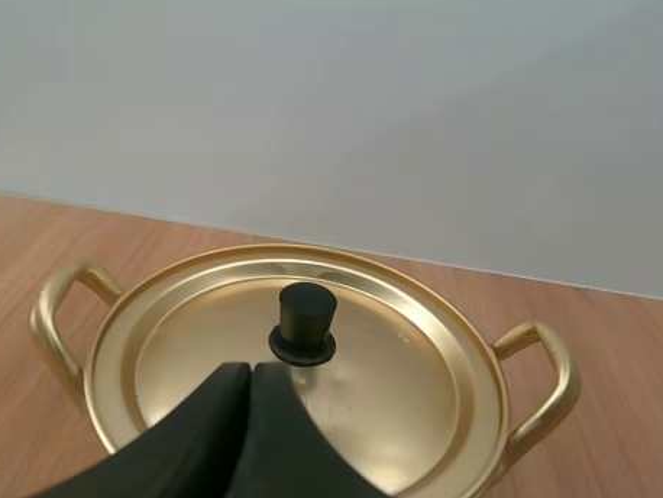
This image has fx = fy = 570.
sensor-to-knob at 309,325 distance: 21.3 cm
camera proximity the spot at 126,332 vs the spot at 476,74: the spot at 126,332
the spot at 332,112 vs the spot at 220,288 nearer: the spot at 220,288
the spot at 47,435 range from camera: 25.8 cm
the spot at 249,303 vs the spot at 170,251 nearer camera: the spot at 249,303
